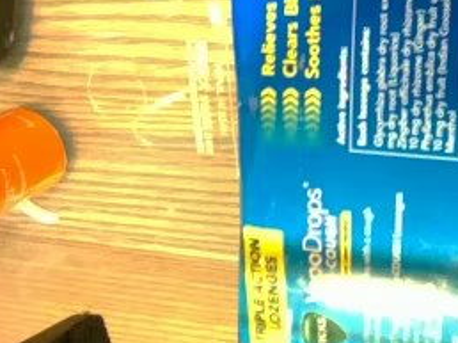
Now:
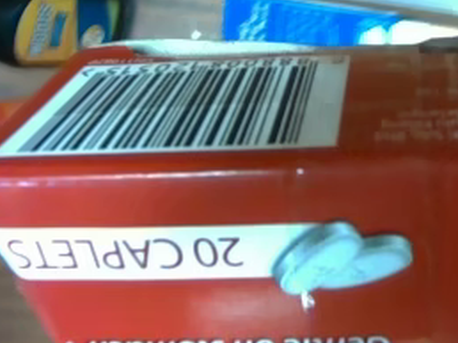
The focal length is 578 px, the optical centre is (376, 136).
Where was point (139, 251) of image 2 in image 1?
moved
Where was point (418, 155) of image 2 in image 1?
moved
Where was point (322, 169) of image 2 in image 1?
moved
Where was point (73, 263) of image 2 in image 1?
moved
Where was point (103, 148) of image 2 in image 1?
moved
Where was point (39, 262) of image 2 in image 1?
moved
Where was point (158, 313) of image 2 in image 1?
moved
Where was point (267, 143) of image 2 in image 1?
moved
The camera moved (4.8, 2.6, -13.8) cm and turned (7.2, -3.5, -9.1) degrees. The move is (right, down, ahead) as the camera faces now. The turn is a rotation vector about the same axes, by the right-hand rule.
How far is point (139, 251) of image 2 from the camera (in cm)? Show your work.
Same point in image 1: it moved, so can't triangulate
Depth ≈ 5.3 cm
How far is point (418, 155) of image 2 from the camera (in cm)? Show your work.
Same point in image 1: it moved, so can't triangulate
Depth ≈ 4.9 cm
